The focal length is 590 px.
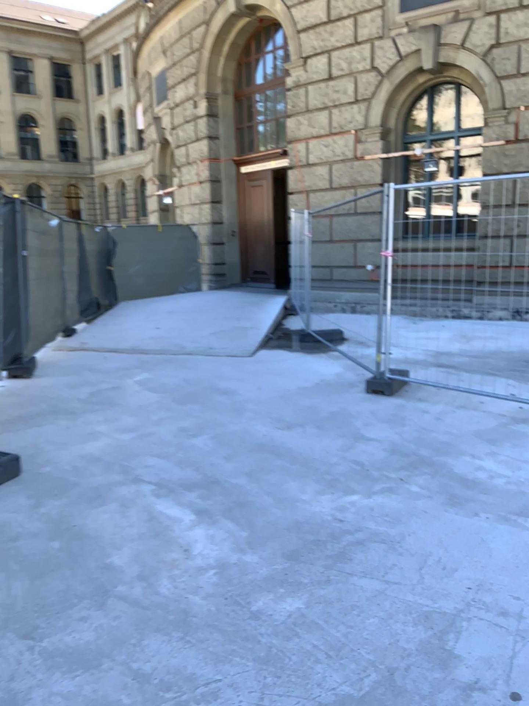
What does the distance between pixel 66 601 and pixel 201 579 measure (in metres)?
0.55

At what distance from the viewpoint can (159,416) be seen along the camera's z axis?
4.93 meters

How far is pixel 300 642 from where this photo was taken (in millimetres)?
2119

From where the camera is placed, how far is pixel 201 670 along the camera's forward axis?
1986 mm

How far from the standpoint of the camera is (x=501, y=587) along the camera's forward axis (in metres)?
2.44

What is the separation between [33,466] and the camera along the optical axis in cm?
386

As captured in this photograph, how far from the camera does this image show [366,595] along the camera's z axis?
2.40 metres

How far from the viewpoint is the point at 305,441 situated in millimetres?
4328

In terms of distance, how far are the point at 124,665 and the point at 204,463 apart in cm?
190

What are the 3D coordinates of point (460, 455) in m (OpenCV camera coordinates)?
(1.32, 0.71, 4.01)

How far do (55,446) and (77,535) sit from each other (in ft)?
4.68

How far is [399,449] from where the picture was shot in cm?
414

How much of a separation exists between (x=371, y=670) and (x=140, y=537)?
1342 millimetres

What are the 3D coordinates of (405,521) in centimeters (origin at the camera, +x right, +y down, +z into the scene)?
(72, 88, 305)

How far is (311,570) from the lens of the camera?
2586 millimetres

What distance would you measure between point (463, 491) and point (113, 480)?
2096 mm

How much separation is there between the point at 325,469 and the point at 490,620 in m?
1.65

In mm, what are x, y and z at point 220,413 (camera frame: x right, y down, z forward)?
(-383, 531, 4996)
